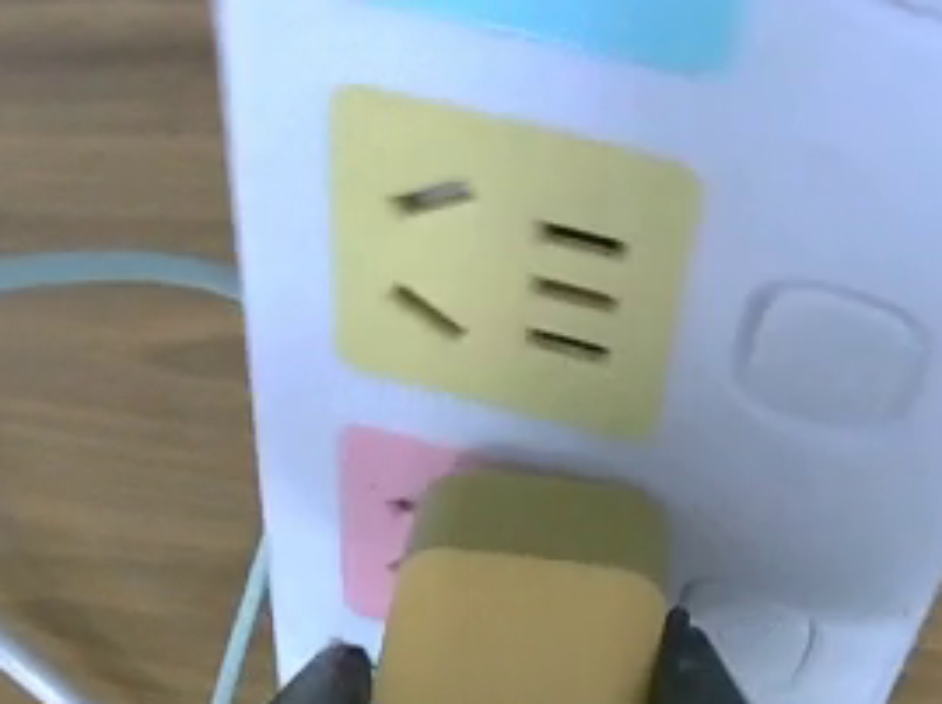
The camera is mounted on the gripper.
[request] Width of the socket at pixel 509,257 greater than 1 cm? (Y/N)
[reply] Y
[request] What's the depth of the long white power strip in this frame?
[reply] That's 9.8 cm.
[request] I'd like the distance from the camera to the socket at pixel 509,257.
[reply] Approximately 11.9 cm.
